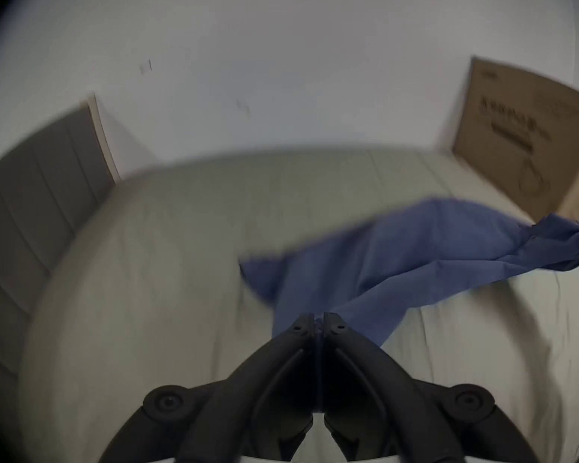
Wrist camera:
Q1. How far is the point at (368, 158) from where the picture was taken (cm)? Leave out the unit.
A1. 63.6

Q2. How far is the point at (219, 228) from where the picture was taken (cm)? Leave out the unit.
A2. 40.8

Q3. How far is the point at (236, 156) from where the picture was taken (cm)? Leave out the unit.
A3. 69.1

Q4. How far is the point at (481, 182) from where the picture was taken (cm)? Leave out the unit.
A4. 53.4

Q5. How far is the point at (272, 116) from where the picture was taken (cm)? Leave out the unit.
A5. 67.2

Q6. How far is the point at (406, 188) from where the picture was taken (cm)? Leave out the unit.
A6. 49.1

